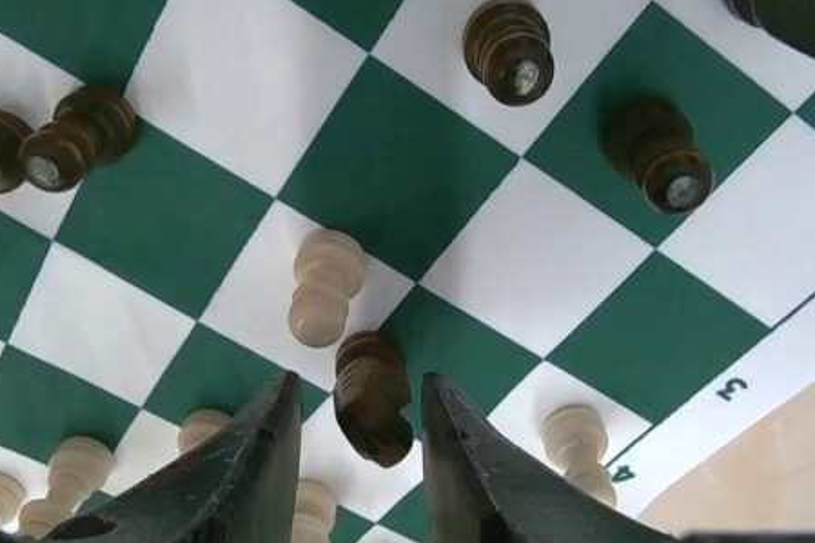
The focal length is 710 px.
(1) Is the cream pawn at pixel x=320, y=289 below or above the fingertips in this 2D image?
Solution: above
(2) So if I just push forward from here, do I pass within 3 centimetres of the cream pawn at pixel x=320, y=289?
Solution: yes
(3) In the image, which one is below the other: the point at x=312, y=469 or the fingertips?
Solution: the point at x=312, y=469
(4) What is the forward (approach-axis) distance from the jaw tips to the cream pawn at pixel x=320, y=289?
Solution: 12 millimetres
